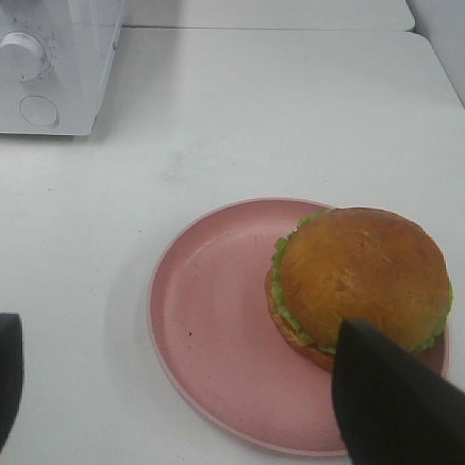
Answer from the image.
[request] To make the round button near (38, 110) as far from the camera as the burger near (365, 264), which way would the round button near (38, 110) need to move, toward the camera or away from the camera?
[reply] toward the camera
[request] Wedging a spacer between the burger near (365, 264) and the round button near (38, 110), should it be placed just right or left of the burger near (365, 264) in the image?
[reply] left
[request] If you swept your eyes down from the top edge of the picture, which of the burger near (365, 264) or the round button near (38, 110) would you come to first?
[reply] the round button
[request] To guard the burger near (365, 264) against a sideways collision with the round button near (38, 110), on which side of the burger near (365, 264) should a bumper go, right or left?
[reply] left
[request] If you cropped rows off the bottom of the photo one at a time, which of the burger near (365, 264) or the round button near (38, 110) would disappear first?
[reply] the burger
